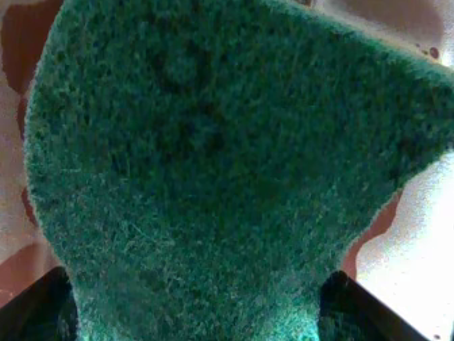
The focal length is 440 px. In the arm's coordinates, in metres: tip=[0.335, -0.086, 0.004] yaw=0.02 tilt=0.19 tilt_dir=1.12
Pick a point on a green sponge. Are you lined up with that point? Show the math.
Green sponge: pixel (235, 123)
Where the gripper would land: (193, 291)
Error right in the image ≈ 0.005 m
Error up in the image ≈ 0.042 m
Image right, in the arm's axes = (cos(yaw), sin(yaw)) = (cos(0.02), sin(0.02)) = (1.000, 0.020)
Image up, in the arm's axes = (-sin(yaw), cos(yaw)) = (-0.020, 1.000)
Move = error right · image right + error up · image up = 0.005 · (1.000, 0.020) + 0.042 · (-0.020, 1.000) = (0.004, 0.042) m
Target = tip + move = (0.335, -0.086) + (0.004, 0.042) = (0.339, -0.044) m
Distance to move = √(0.004² + 0.042²) = 0.042 m
Lined up (within 0.02 m)? 0.042 ≥ 0.02, so no
